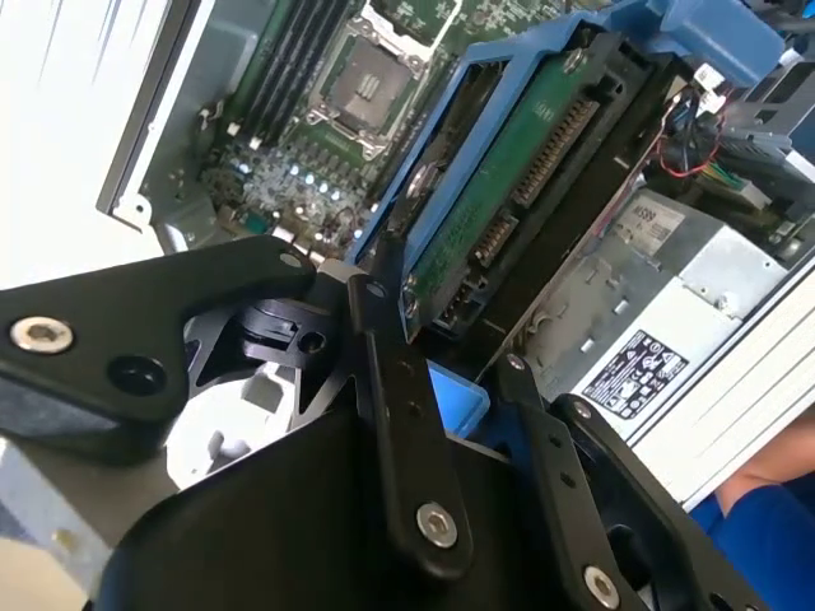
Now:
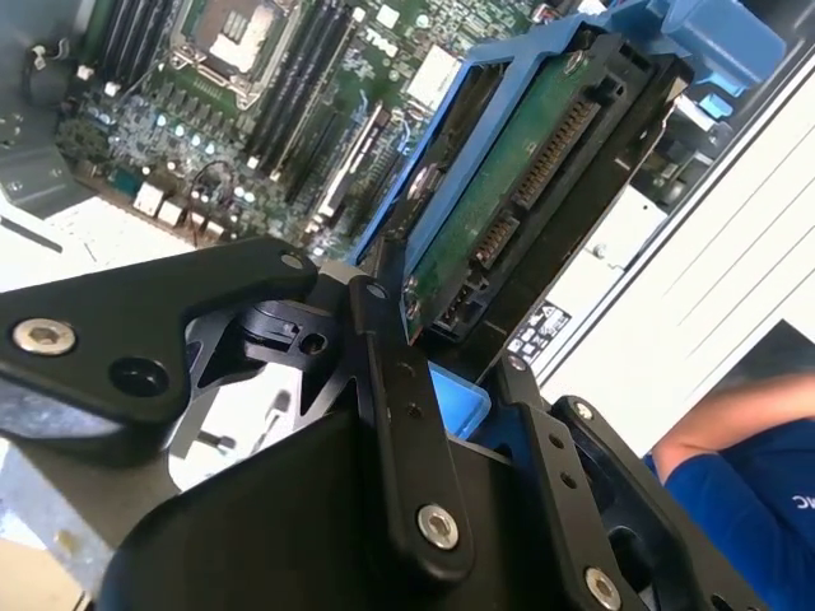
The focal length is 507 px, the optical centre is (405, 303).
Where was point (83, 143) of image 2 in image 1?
[220, 189]
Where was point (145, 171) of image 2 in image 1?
[276, 215]
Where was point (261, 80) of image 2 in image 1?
[387, 134]
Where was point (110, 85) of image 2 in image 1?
[254, 140]
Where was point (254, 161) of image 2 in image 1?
[375, 206]
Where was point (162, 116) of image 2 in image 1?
[295, 166]
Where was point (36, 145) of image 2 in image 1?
[197, 197]
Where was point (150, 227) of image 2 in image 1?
hidden
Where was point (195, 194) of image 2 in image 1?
[318, 236]
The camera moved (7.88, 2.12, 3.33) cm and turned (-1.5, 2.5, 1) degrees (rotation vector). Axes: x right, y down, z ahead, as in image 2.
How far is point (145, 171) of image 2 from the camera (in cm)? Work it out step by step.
Same point in image 1: (276, 215)
Lens distortion: small
With the camera's turn undone = (276, 215) rotated by (1.5, -2.5, -1) degrees = (250, 203)
Parallax in x = 250 - 145 = 105 px
Pixels from centre = 250 - 405 = -155 px
Depth = (focal length * move right - pixels from centre * move ahead) / parallax = (507 * 7.88 - (-155) * 3.33) / 105 = (3995.16 - (-516.15)) / 105 = 4511.31 / 105 = 43.0 cm
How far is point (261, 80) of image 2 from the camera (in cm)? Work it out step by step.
Same point in image 1: (387, 134)
Lens distortion: small
With the camera's turn undone = (387, 134) rotated by (1.5, -2.5, -1) degrees = (361, 119)
Parallax in x = 361 - 261 = 100 px
Pixels from centre = 361 - 405 = -44 px
Depth = (focal length * move right - pixels from centre * move ahead) / parallax = (507 * 7.88 - (-44) * 3.33) / 100 = (3995.16 - (-146.52)) / 100 = 4141.68 / 100 = 41.4 cm
